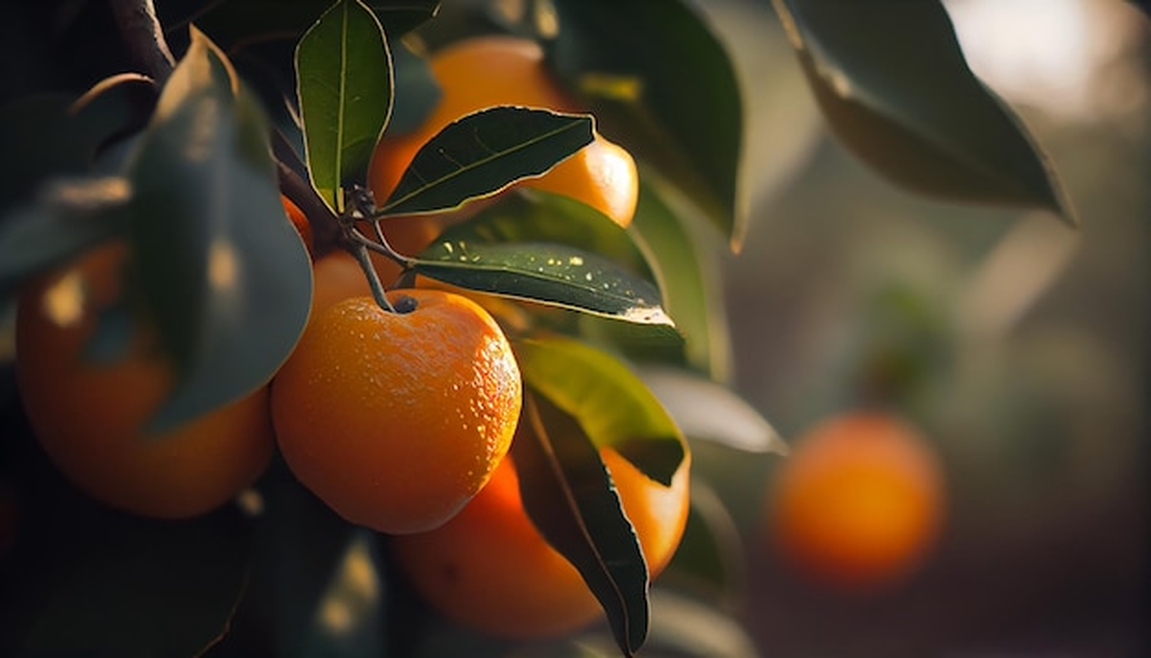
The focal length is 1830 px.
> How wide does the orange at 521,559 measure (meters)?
Around 0.079 m, I'd say.
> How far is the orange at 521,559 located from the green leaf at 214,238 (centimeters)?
Straight line: 18.4 cm.
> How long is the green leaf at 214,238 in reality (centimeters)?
That's around 7.4 cm.
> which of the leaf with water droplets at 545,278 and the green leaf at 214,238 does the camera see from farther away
The more distant is the leaf with water droplets.
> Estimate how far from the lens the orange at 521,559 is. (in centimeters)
51.3 cm from the camera.
